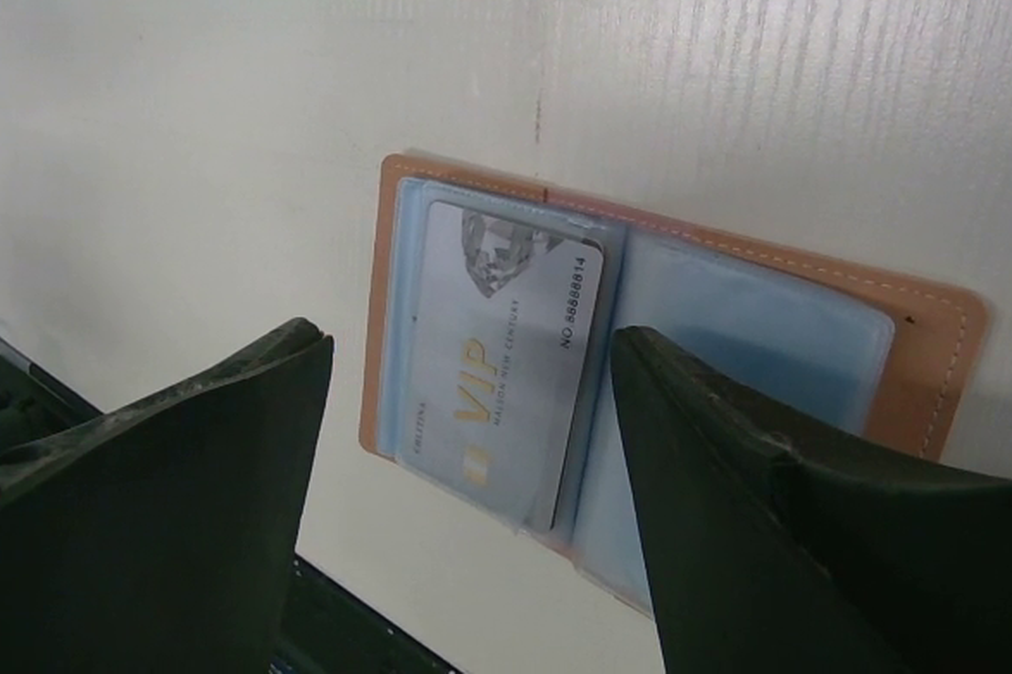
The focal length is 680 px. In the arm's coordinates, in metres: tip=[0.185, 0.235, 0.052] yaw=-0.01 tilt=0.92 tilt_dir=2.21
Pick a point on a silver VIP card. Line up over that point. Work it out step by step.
Silver VIP card: pixel (502, 321)
Spot straight below the gripper: (560, 310)
Gap right in the picture ≈ -0.017 m
Gap up in the picture ≈ -0.005 m
Picture right, in the arm's axes = (cos(yaw), sin(yaw)) = (cos(-0.01), sin(-0.01)) = (1.000, -0.010)
Picture up, in the arm's axes = (-sin(yaw), cos(yaw)) = (0.010, 1.000)
Move = gap right × picture right + gap up × picture up = -0.017 × (1.000, -0.010) + (-0.005) × (0.010, 1.000) = (-0.017, -0.005) m
New position = tip + move = (0.185, 0.235) + (-0.017, -0.005) = (0.168, 0.230) m
Length of the move = √((-0.017)² + (-0.005)²) = 0.018 m
Lined up before the move (within 0.02 m)? 0.018 < 0.02, so yes
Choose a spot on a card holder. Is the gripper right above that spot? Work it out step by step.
Card holder: pixel (861, 347)
Spot straight below the gripper: (560, 310)
Gap right in the picture ≈ 0.070 m
Gap up in the picture ≈ 0.004 m
Picture right, in the arm's axes = (cos(yaw), sin(yaw)) = (cos(-0.01), sin(-0.01)) = (1.000, -0.010)
Picture up, in the arm's axes = (-sin(yaw), cos(yaw)) = (0.010, 1.000)
Move = gap right × picture right + gap up × picture up = 0.070 × (1.000, -0.010) + 0.004 × (0.010, 1.000) = (0.070, 0.003) m
New position = tip + move = (0.185, 0.235) + (0.070, 0.003) = (0.255, 0.238) m
Length of the move = √(0.070² + 0.003²) = 0.070 m
Lined up (within 0.02 m)? 0.070 ≥ 0.02, so no
